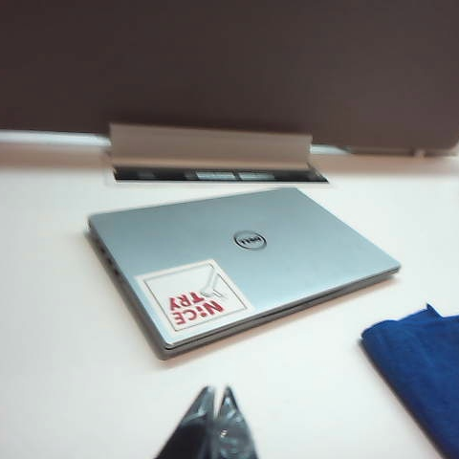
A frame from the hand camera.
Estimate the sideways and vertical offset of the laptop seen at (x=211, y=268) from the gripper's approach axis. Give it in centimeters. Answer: Left 5 cm / down 19 cm.
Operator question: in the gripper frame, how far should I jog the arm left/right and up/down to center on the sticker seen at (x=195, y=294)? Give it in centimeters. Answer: Left 6 cm / down 19 cm.
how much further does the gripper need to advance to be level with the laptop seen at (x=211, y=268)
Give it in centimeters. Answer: Approximately 34 cm.
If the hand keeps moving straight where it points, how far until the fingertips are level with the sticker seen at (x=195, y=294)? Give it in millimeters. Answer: Approximately 289 mm.
